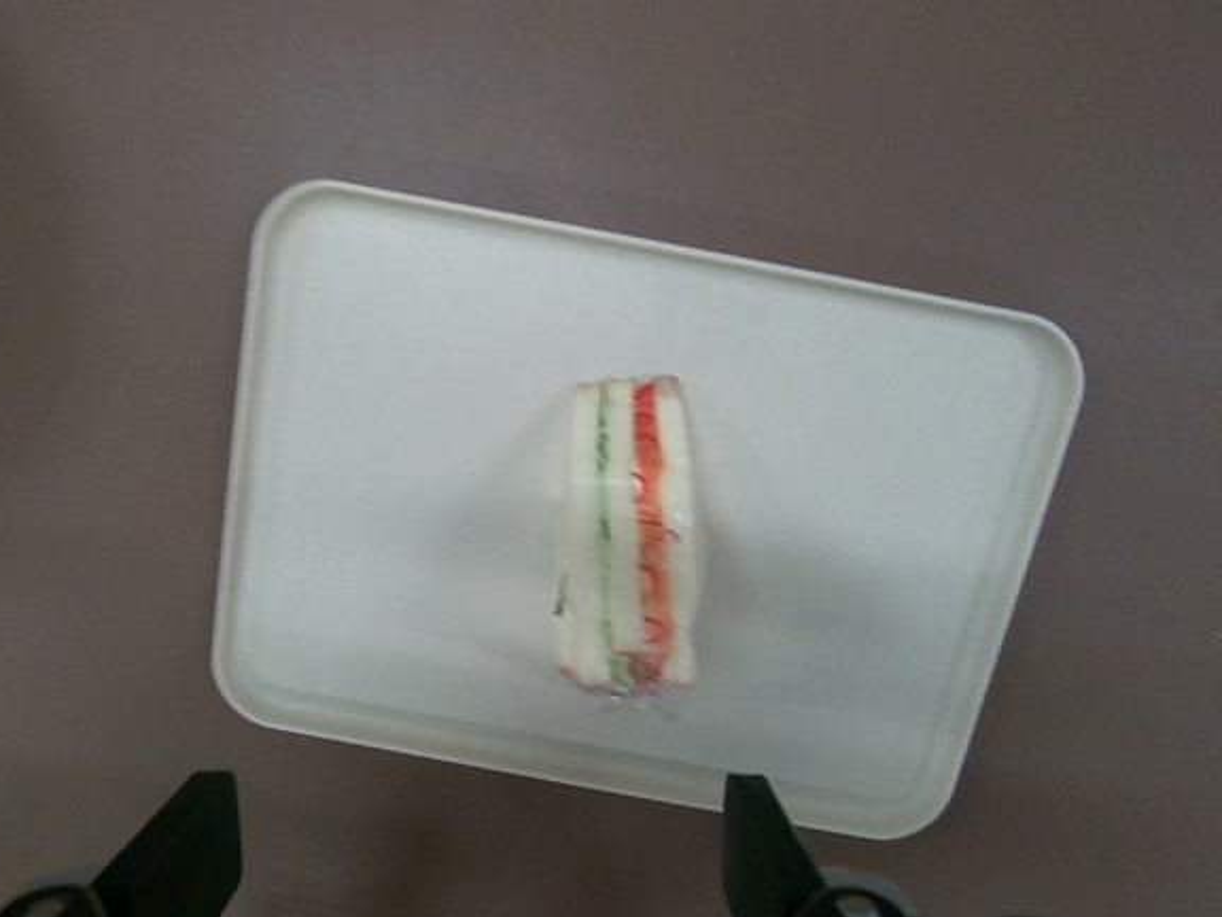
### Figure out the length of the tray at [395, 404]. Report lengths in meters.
Roughly 0.388 m.

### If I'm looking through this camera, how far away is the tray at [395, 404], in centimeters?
Roughly 39.1 cm.

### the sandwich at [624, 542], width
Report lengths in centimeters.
Roughly 5.8 cm.

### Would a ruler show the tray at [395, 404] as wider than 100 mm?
Yep.

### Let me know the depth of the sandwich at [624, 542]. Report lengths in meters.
Roughly 0.337 m.

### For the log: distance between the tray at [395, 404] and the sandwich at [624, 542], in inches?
Roughly 5.2 in.

